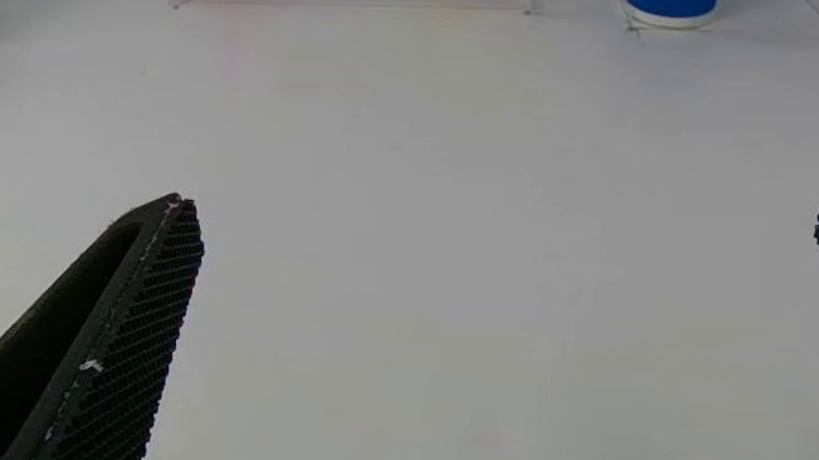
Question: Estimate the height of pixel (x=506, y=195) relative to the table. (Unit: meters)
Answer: 0.000 m

